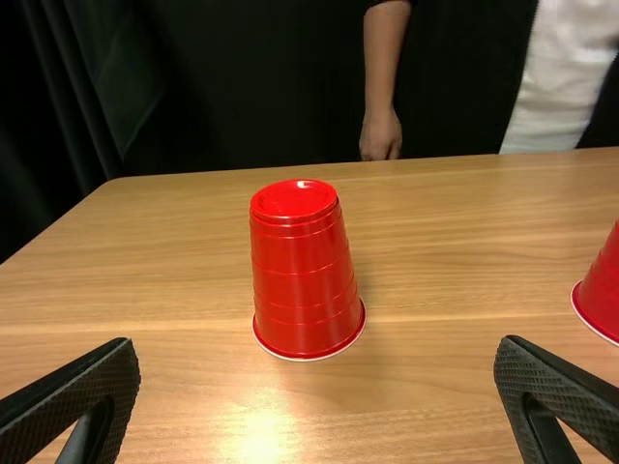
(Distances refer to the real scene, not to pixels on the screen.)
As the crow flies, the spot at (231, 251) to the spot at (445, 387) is 10.1 inches.
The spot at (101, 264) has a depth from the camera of 16.5 inches.
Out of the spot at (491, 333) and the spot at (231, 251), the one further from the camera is the spot at (231, 251).
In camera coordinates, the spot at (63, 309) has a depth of 14.0 inches.
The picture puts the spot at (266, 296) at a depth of 10.7 inches.
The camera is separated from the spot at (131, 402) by 3.1 inches.
